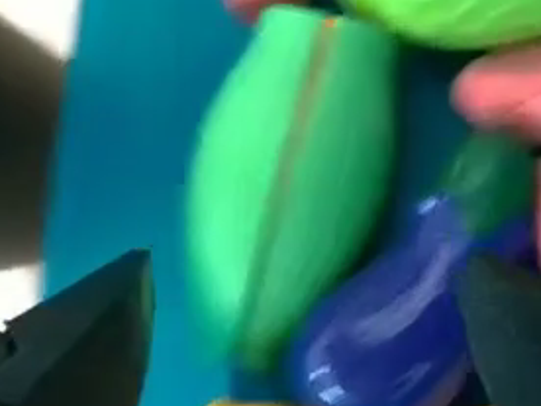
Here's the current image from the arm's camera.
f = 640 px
- Need the closer of point (26, 124) and point (253, 326) to the camera.
- point (253, 326)
- I'd like the distance from the camera to point (410, 46).
- 16.6 centimeters
- Point (304, 303) closer than point (110, 61)?
- yes
- Quick sanity check: point (175, 26) more than 7.6 centimeters out from the camera?
- yes
